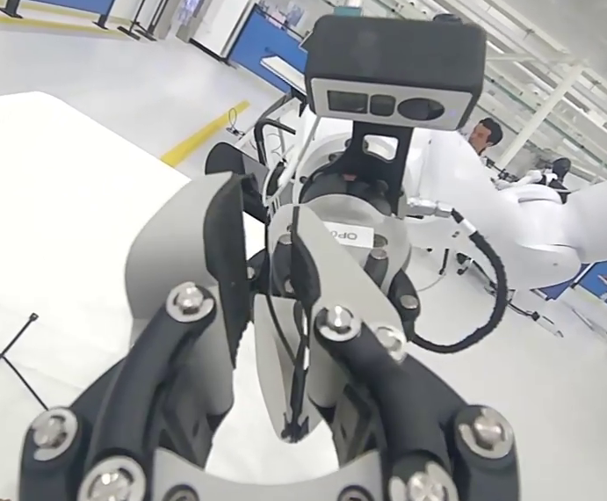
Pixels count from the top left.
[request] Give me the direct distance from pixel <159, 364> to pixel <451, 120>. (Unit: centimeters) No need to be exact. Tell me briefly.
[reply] The straight-line distance between pixel <159, 364> and pixel <451, 120> is 15 centimeters.
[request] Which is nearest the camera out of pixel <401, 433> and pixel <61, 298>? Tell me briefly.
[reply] Comparing how far pixel <401, 433> and pixel <61, 298> are from the camera, the nearer is pixel <401, 433>.
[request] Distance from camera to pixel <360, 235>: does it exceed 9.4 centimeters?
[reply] Yep.
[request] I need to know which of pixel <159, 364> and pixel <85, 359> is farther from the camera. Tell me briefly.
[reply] Of pixel <159, 364> and pixel <85, 359>, the one with the larger depth is pixel <85, 359>.
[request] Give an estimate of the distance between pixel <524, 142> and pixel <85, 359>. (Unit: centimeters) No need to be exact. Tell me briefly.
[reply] The segment joining pixel <524, 142> and pixel <85, 359> has a length of 587 centimeters.
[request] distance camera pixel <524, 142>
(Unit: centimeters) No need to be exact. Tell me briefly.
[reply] From the viewpoint of this photo, pixel <524, 142> is 525 centimeters away.
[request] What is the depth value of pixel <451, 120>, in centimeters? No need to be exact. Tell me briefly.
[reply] Measured from the camera, pixel <451, 120> is 17 centimeters away.
